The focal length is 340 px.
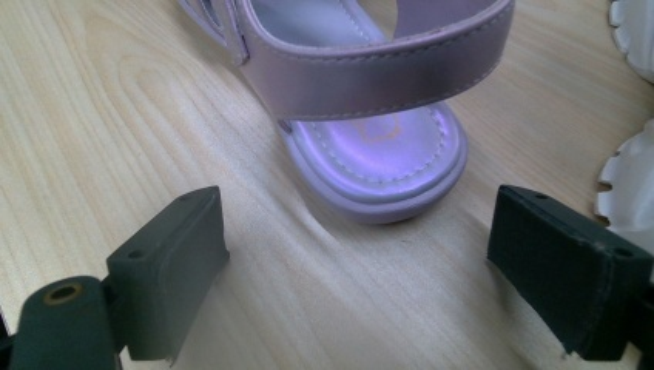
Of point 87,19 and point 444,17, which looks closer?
point 444,17

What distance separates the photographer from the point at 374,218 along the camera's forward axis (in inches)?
3.83

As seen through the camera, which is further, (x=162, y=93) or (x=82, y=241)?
(x=162, y=93)

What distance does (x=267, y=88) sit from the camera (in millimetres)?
80

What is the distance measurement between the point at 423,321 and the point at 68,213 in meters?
0.12

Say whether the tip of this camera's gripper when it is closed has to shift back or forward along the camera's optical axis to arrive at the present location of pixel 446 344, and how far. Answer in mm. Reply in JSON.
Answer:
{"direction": "back", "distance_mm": 23}

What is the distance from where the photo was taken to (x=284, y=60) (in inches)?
2.72

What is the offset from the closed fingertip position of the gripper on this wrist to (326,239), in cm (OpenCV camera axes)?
(-0.9, 1.1, -0.8)

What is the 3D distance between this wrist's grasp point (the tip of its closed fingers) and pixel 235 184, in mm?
40

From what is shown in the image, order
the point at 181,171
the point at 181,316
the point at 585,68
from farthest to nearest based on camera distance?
the point at 585,68, the point at 181,171, the point at 181,316

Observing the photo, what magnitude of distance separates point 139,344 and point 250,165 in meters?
0.07

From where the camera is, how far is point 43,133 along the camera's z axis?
0.414 feet

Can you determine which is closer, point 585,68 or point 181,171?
point 181,171

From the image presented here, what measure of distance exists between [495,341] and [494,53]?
7.3 cm

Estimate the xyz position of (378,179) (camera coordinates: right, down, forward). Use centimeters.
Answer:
(1.5, -0.1, 9.8)

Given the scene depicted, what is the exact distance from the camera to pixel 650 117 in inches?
4.91

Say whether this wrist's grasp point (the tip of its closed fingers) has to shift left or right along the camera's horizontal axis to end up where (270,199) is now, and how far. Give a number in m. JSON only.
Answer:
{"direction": "left", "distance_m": 0.027}

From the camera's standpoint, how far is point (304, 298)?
9.6cm

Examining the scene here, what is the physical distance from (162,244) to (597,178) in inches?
5.24

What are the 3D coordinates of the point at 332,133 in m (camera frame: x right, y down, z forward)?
(0.002, -0.016, 0.106)

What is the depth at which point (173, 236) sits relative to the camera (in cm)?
6.6

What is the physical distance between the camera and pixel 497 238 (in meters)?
0.08

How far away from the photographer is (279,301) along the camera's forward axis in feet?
0.31

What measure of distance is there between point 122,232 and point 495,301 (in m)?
0.12

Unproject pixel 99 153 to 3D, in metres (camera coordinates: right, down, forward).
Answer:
(-0.083, -0.011, 0.121)

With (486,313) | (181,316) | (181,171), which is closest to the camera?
(181,316)

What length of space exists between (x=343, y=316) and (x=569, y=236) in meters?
0.06
